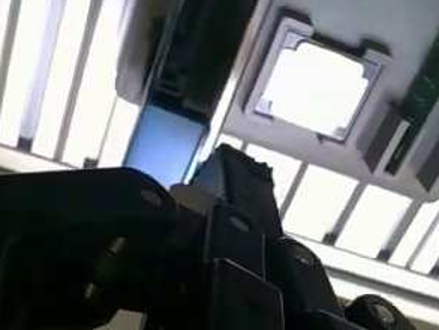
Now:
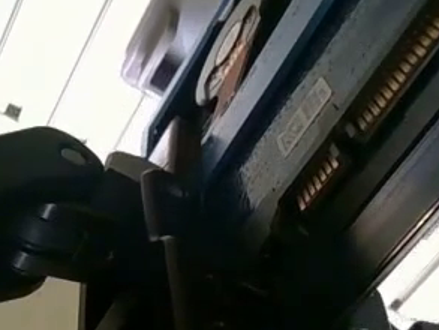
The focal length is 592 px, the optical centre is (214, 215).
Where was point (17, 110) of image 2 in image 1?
[28, 142]
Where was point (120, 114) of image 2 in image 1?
[124, 130]
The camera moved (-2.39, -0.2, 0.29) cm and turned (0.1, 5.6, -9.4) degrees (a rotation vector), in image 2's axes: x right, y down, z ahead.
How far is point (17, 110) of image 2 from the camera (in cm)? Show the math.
Same point in image 1: (28, 142)
Lens distortion: small
With the camera's turn undone = (28, 142) rotated by (-0.1, -5.6, 9.4) degrees = (-22, 105)
Parallax in x = -22 - 17 = -39 px
Pixels from centre = -22 - 214 = -236 px
Depth = (focal length * move right - pixels from centre * move ahead) / parallax = (592 * (-2.39) - (-236) * 0.29) / (-39) = (-1414.88 - (-68.44)) / (-39) = -1346.44 / (-39) = 34.5 cm
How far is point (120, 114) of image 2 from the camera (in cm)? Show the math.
Same point in image 1: (124, 130)
Lens distortion: small
With the camera's turn undone = (124, 130) rotated by (-0.1, -5.6, 9.4) degrees = (79, 111)
Parallax in x = 79 - 120 = -41 px
Pixels from centre = 79 - 214 = -135 px
Depth = (focal length * move right - pixels from centre * move ahead) / parallax = (592 * (-2.39) - (-135) * 0.29) / (-41) = (-1414.88 - (-39.15)) / (-41) = -1375.73 / (-41) = 33.6 cm
